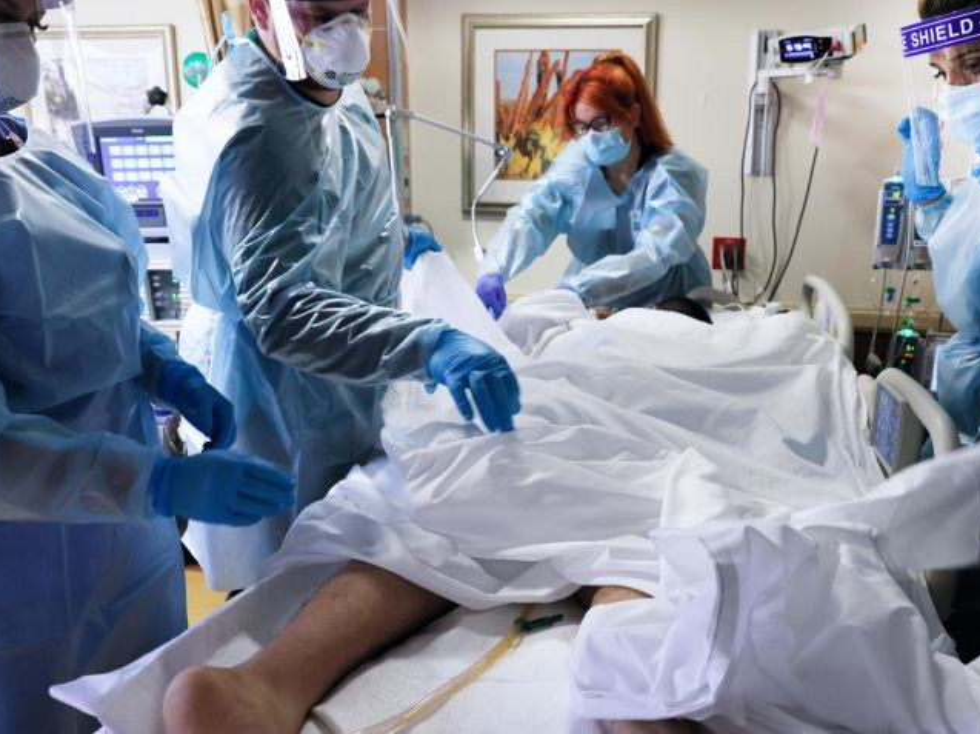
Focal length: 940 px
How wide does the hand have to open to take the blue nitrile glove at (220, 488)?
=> 0.10 meters
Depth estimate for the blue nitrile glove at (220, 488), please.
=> 1.23 meters
